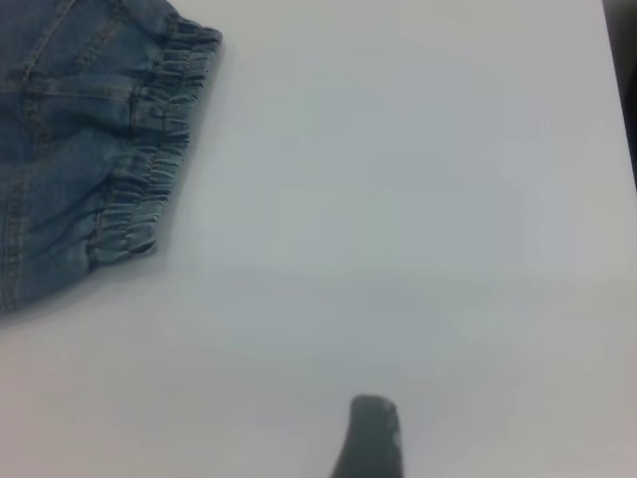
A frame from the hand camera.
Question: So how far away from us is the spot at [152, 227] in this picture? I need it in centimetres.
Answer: About 48.8 cm

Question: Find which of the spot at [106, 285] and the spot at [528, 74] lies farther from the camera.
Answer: The spot at [528, 74]

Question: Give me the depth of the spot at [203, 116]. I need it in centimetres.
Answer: About 55.9 cm

